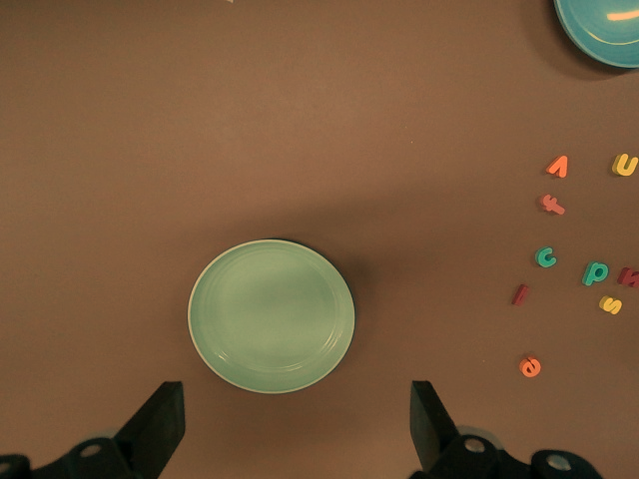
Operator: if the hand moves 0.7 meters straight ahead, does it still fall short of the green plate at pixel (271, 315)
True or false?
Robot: false
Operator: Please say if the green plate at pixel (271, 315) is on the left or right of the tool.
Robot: left
